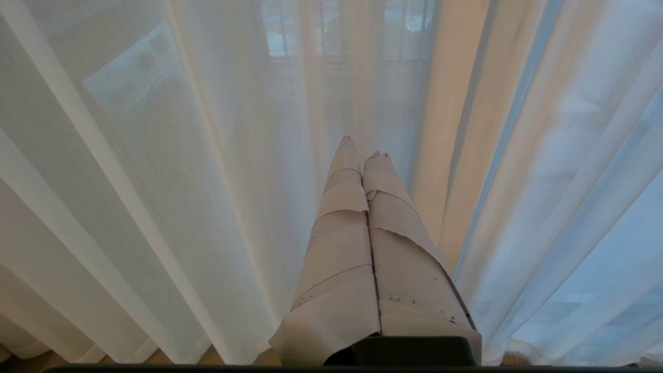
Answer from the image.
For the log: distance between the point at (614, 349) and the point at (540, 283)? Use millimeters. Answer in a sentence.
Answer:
A string stretched from the point at (614, 349) to the point at (540, 283) would measure 521 mm.
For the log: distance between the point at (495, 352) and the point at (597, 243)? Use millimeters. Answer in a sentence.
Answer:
A string stretched from the point at (495, 352) to the point at (597, 243) would measure 484 mm.
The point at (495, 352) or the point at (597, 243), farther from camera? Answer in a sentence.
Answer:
Between the point at (495, 352) and the point at (597, 243), the more distant from the lens is the point at (495, 352).
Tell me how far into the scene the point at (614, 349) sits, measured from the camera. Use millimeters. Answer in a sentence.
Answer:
From where the picture was taken, the point at (614, 349) is about 1119 mm away.
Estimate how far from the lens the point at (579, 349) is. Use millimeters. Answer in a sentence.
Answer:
The point at (579, 349) is at a depth of 1135 mm.
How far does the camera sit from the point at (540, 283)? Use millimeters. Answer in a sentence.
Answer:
The point at (540, 283) appears at a camera distance of 903 mm.
